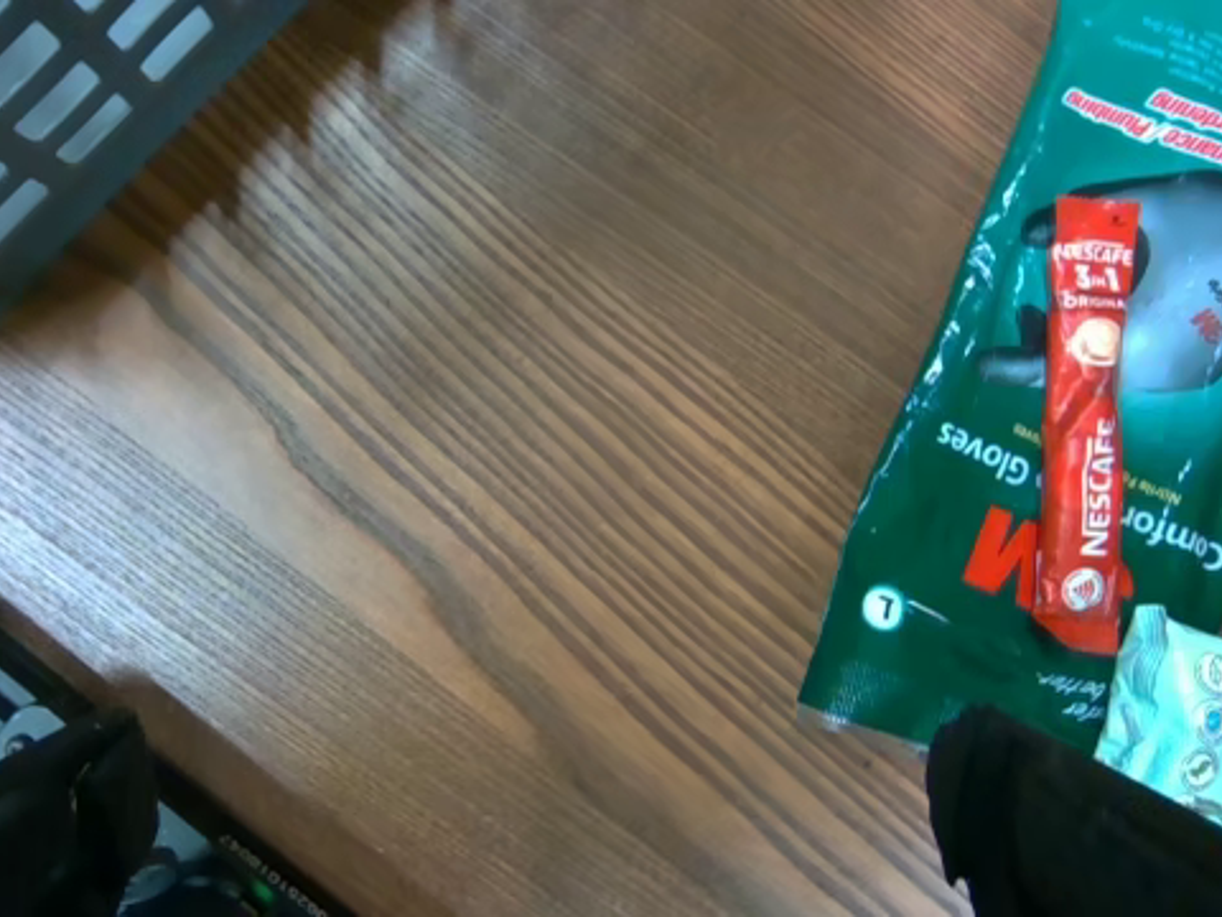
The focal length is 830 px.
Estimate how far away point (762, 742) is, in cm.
29.6
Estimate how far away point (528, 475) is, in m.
0.299
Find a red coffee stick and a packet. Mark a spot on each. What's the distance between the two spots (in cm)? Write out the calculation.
Red coffee stick: pixel (1093, 253), depth: about 28.2 cm
Packet: pixel (1190, 115), depth: about 28.6 cm
Offset across the image: about 6.2 cm
Depth offset = 28.6 - 28.2 = 0.4 cm
Straight-line distance = sqrt(offset across the image^2 + depth offset^2) = sqrt(6.2^2 + 0.4^2) = 6.2 cm
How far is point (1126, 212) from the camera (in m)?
0.284
